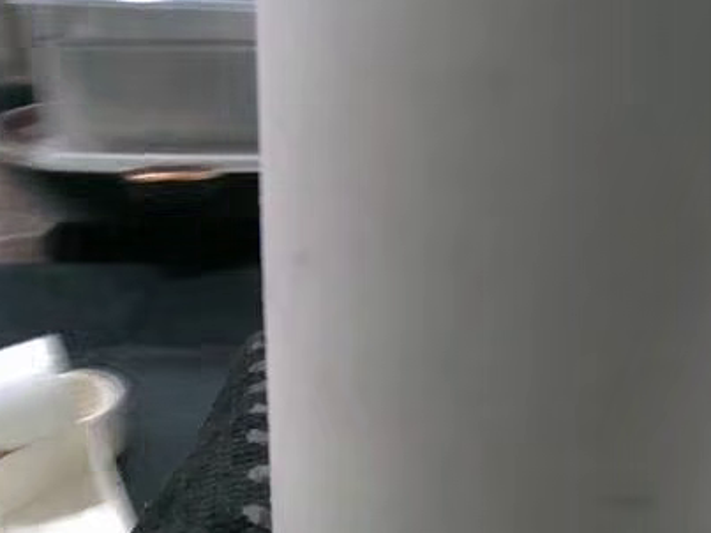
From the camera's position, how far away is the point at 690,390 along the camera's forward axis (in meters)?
0.048

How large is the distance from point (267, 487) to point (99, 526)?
265 mm

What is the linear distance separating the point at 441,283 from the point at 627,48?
0.018m

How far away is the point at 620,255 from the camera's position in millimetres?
45

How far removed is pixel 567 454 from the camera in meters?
0.050

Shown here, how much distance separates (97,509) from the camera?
302 mm

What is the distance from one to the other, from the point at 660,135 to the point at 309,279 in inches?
1.02

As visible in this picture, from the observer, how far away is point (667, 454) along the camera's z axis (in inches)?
1.96

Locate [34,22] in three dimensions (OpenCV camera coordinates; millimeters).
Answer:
(-225, -171, 500)

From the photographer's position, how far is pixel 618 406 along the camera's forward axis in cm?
4.9

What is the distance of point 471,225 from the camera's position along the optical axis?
4.6 cm

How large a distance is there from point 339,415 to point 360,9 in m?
0.029

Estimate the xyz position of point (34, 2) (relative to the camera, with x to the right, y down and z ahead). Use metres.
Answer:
(-0.217, -0.178, 0.482)

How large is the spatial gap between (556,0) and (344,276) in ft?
0.074

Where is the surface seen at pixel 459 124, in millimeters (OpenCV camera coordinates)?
(6, -9, 44)

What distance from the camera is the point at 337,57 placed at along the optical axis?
0.046m

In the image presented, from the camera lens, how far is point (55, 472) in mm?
312

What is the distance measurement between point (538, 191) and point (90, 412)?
0.342 meters
